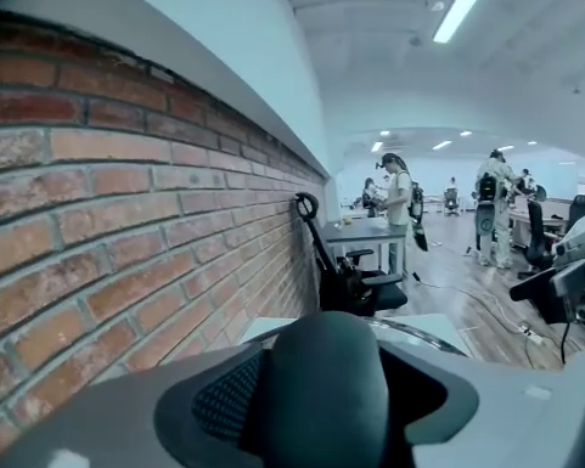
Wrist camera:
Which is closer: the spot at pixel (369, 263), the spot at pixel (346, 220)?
The spot at pixel (346, 220)
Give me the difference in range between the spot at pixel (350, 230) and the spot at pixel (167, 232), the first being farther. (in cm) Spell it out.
One hundred fifty-two centimetres
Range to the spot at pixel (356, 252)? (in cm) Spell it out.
One hundred forty-eight centimetres
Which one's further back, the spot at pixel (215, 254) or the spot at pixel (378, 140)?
The spot at pixel (378, 140)
